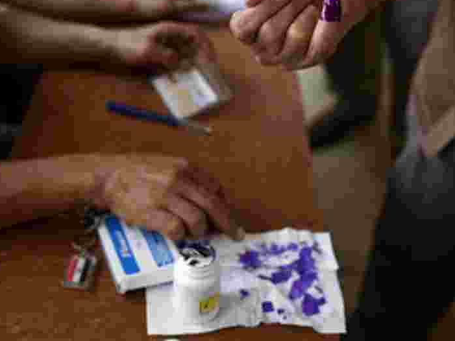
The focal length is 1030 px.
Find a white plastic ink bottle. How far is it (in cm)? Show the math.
Pixel: (196, 284)
Opposite edges: (196, 322), (197, 242)
Apparent size = sqrt((197 - 196)^2 + (322 - 242)^2) = 80 px
Physical size: about 8.0 cm
Distance = focal length * physical size / apparent size = 1030 * 8.0 / 80 = 103.0 cm
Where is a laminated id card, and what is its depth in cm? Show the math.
Pixel: (193, 89)
Opposite edges: (158, 93), (226, 84)
Apparent size = sqrt((226 - 158)^2 + (93 - 84)^2) = 69 px
Physical size: about 8.9 cm
Distance = focal length * physical size / apparent size = 1030 * 8.9 / 69 = 132.9 cm
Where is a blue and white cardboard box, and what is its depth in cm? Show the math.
Pixel: (136, 255)
Opposite edges: (98, 227), (171, 279)
Apparent size = sqrt((171 - 98)^2 + (279 - 227)^2) = 90 px
Physical size: about 9.5 cm
Distance = focal length * physical size / apparent size = 1030 * 9.5 / 90 = 108.7 cm
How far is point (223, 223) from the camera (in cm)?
113.0
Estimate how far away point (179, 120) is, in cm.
129.2
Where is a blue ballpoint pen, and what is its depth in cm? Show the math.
Pixel: (156, 117)
Opposite edges: (106, 104), (210, 131)
Apparent size = sqrt((210 - 106)^2 + (131 - 104)^2) = 107 px
Physical size: about 13.6 cm
Distance = focal length * physical size / apparent size = 1030 * 13.6 / 107 = 130.9 cm
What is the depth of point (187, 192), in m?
1.136
